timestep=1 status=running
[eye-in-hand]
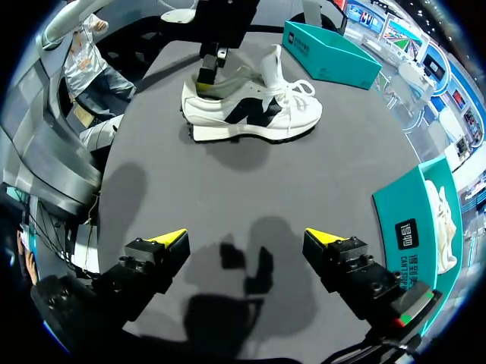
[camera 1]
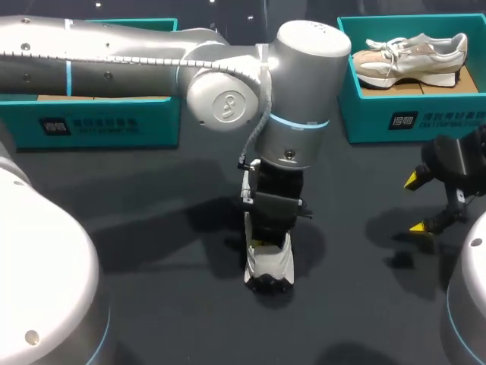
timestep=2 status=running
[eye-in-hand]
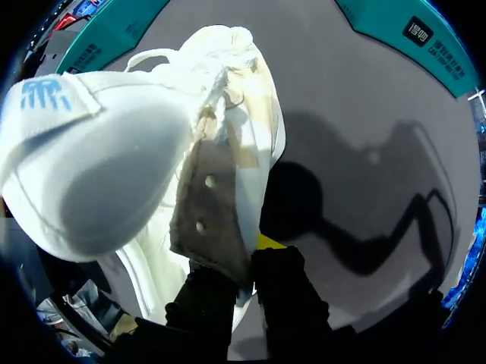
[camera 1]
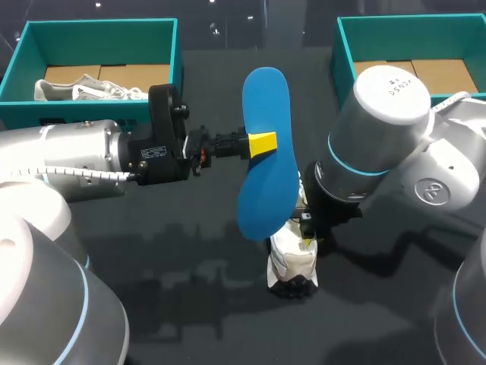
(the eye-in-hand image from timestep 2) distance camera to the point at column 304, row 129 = 14.4 cm.
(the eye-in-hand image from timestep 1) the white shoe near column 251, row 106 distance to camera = 25.4 cm.
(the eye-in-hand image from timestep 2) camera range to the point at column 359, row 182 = 13.3 cm.
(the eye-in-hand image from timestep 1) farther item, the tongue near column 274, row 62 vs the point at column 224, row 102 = The point at column 224, row 102.
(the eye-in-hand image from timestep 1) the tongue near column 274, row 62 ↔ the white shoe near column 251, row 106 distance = 8.5 cm.
